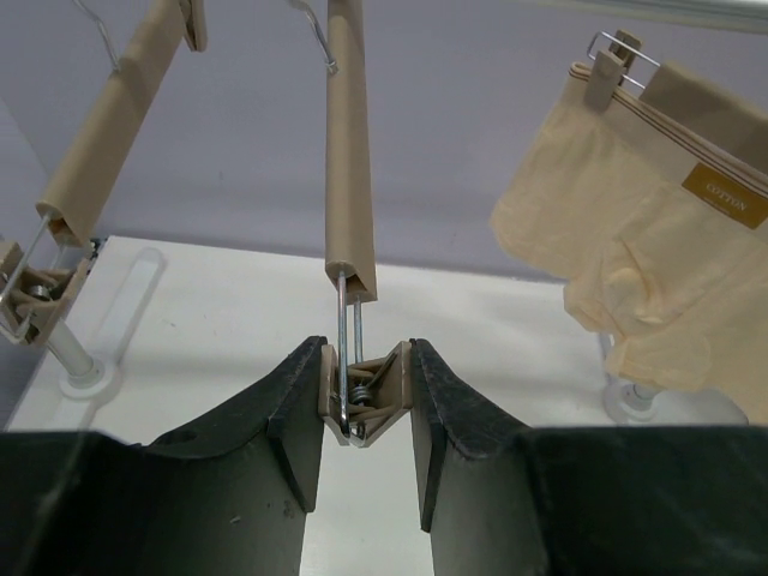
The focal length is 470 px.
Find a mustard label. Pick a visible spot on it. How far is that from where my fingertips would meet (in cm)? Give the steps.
Where the fingertips would meet: pixel (368, 345), depth ≈ 14.9 cm
Mustard label: pixel (729, 197), depth ≈ 32.1 cm
Ahead = object depth − fingertip depth = 32.1 − 14.9 = 17.2 cm
Right of the fingertips ≈ 24.2 cm
Down from the fingertips ≈ -8.3 cm
Distance = √(ahead² + right² + down²) = √(17.2² + 24.2² + (-8.3)²) = 30.8 cm
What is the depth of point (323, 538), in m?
0.470
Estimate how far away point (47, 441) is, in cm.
3.4
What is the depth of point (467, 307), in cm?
65.9
